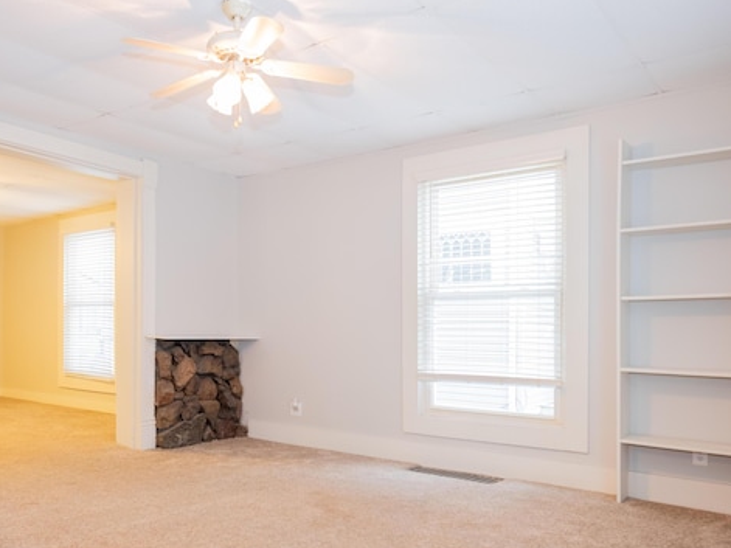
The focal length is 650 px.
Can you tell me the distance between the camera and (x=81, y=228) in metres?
7.20

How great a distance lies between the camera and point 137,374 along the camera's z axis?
473cm

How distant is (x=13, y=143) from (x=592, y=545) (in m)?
3.86

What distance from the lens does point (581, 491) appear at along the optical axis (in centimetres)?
370

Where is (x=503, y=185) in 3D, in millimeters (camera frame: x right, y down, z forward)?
(874, -560, 4195)

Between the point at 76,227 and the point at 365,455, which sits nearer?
the point at 365,455

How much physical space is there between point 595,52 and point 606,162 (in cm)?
87

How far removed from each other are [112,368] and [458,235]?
423 cm

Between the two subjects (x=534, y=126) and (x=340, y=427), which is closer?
(x=534, y=126)

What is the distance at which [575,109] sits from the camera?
388 centimetres

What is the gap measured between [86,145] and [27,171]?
57.4 inches

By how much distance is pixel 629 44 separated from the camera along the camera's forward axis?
302 cm

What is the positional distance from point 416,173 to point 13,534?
3151mm

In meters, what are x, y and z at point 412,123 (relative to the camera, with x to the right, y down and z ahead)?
(0.29, -0.94, 4.12)

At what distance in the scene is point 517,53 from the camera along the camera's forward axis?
3.13 metres

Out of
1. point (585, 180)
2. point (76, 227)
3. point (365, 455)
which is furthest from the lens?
point (76, 227)

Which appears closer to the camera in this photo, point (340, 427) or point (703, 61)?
point (703, 61)

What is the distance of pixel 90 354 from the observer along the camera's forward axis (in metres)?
7.04

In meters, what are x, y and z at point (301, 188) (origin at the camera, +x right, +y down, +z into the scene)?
(-0.50, -0.67, 5.15)

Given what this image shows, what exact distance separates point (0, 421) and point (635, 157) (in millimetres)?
5712

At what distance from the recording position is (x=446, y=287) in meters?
4.40

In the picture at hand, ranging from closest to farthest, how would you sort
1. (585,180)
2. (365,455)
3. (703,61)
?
1. (703,61)
2. (585,180)
3. (365,455)

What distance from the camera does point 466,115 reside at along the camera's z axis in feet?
13.1
